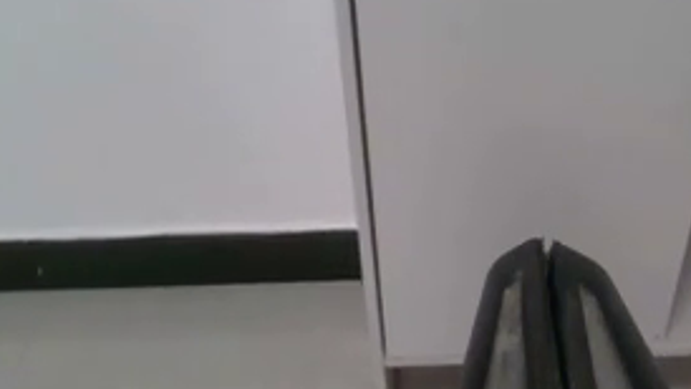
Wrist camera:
The surface at <419, 342> is at a depth of 623 mm.
The distance between the lens and the surface at <326, 246> is 893 mm.
Of the surface at <399, 284> and the surface at <215, 200>, the lower depth value goes to the surface at <399, 284>.
Subtracting the depth of the surface at <417, 11> from that of the surface at <223, 210> gives 414 mm.
From the lens, the surface at <427, 16> is about 469 mm away.
